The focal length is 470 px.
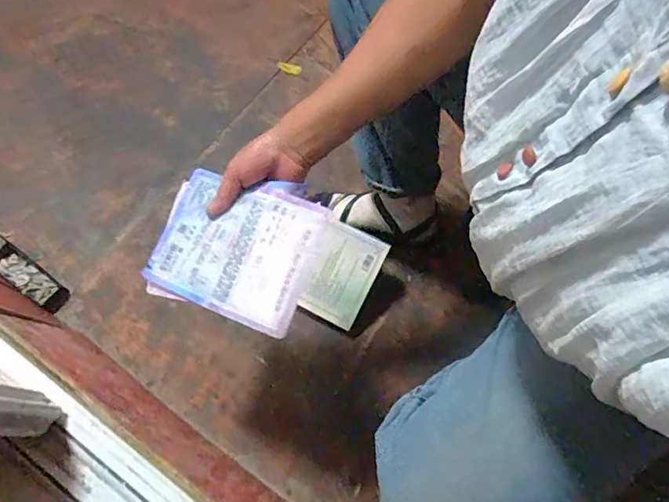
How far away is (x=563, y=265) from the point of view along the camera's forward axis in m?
0.243

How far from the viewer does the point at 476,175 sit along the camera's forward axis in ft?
1.054

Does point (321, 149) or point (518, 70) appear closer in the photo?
point (518, 70)

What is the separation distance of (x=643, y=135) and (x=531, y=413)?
297 millimetres

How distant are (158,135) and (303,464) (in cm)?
61.8

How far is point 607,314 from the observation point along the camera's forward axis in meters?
0.212

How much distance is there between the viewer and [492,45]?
288mm

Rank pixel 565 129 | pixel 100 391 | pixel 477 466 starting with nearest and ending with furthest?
1. pixel 565 129
2. pixel 477 466
3. pixel 100 391

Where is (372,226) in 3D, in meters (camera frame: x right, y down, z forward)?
(0.059, -0.038, 0.736)

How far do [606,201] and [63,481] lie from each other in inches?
20.48

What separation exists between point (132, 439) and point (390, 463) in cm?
27.3

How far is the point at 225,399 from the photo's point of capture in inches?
27.55

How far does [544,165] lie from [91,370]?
0.595 m

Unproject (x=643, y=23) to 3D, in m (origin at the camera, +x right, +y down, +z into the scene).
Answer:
(0.121, -0.089, 0.193)

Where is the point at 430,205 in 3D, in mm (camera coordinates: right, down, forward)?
(144, -68, 725)

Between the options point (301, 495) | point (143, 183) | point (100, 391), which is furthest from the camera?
point (143, 183)

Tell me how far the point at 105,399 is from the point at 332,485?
32.8cm

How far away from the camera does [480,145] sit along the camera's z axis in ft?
1.017

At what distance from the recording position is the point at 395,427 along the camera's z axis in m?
0.483

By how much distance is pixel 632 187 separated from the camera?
0.630 feet

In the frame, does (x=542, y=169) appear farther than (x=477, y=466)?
No

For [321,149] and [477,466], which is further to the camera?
[321,149]

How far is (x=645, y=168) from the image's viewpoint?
188 millimetres
